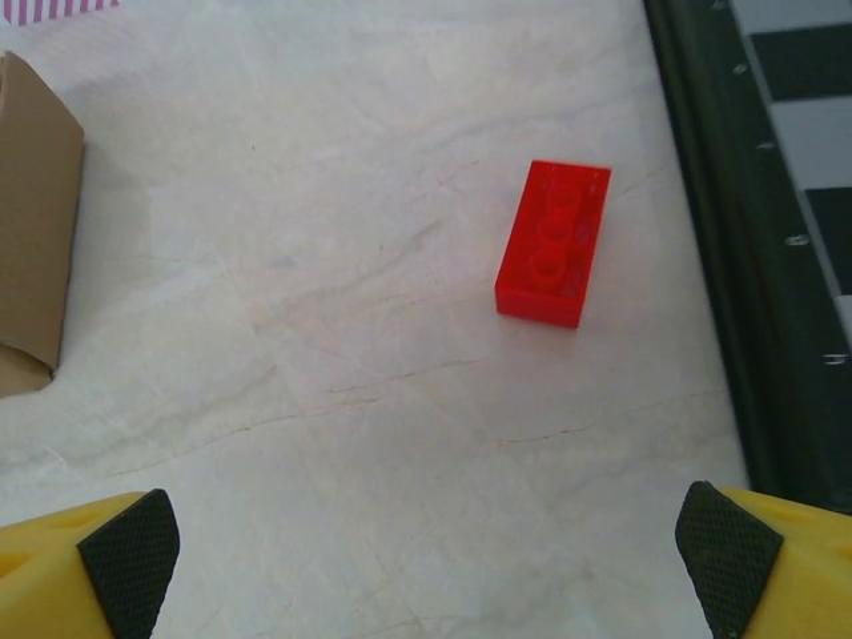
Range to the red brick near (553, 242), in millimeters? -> The range from the camera to the red brick near (553, 242) is 194mm.
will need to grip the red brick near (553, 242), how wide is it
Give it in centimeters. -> The red brick near (553, 242) measures 3.2cm across.
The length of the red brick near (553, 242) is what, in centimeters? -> Tip to tip, the red brick near (553, 242) measures about 6.5cm.
